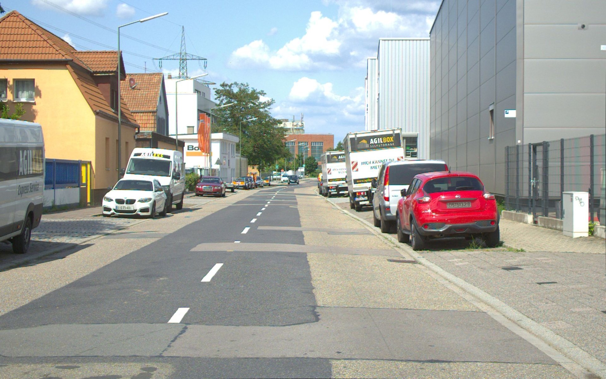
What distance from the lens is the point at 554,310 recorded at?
1205cm

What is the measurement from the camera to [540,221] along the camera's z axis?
94.1 ft

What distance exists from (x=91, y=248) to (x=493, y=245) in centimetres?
835

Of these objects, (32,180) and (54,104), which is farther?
(54,104)

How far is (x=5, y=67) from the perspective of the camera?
4697cm

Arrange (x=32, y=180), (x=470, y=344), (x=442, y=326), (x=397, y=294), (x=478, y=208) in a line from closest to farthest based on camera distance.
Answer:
(x=470, y=344) → (x=442, y=326) → (x=397, y=294) → (x=32, y=180) → (x=478, y=208)

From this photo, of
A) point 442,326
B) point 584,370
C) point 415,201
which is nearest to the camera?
point 584,370

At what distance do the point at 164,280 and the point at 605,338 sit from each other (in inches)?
272

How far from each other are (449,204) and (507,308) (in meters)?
9.13

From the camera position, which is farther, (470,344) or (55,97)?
(55,97)

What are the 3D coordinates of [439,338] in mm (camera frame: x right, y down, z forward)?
(1280, 1407, 10024)

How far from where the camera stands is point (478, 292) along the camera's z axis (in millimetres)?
14144

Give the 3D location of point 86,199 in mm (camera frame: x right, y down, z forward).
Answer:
(-8655, 563, 43505)

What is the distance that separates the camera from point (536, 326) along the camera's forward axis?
11.1 m

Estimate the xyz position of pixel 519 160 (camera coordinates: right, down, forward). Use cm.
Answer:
(633, -71, 3141)

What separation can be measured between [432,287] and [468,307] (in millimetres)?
2123

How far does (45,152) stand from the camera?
20947mm

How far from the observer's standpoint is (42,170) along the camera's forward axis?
2077 cm

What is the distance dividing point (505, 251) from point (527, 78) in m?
12.8

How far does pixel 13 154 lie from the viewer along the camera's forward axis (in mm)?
18305

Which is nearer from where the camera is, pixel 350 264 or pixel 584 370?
pixel 584 370

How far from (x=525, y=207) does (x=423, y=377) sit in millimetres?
22927

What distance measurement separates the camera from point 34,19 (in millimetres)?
47738
